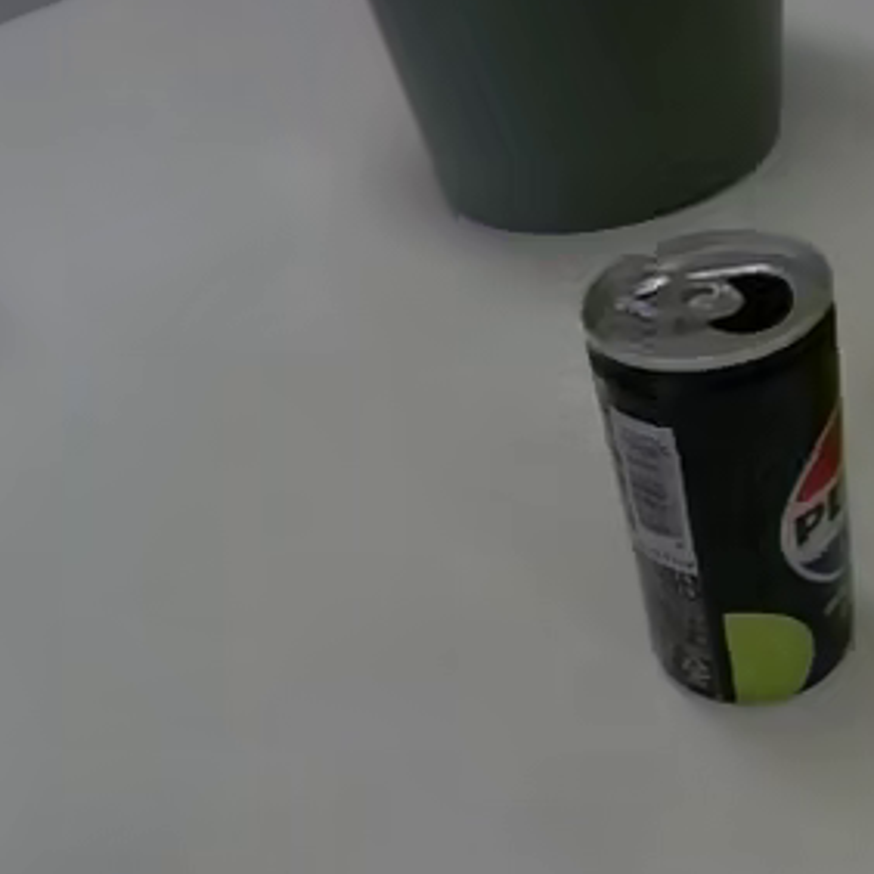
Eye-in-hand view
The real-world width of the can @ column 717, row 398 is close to 4.8 centimeters.
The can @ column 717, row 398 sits 23.9 centimeters from the camera.
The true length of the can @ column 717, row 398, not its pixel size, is 11.0 centimeters.
